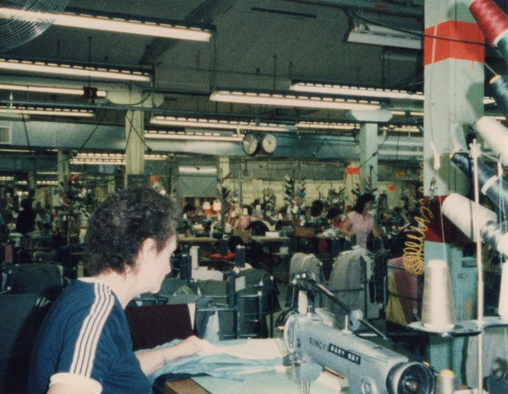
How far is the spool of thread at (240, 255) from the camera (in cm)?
426.6
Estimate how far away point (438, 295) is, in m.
1.37
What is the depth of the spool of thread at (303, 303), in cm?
175.3
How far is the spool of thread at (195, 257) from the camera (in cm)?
428.1
